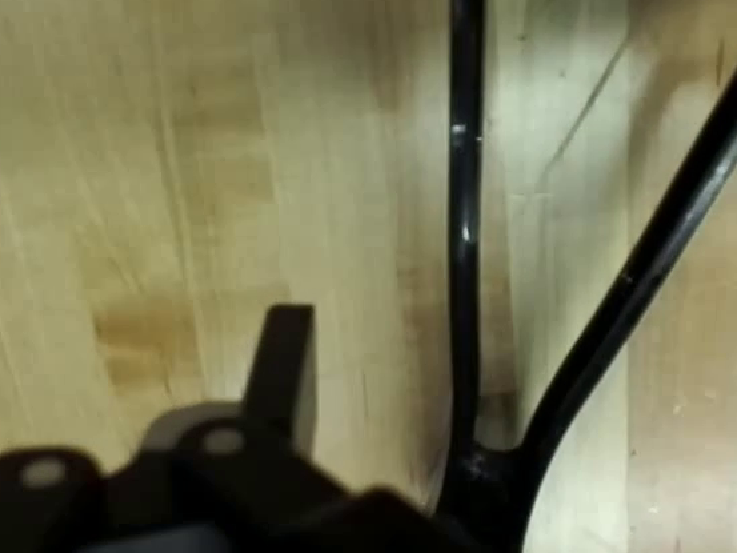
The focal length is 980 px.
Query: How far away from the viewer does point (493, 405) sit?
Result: 24.0 centimeters
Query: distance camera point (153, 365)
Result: 25.0 centimeters
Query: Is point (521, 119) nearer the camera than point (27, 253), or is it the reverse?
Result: point (521, 119)
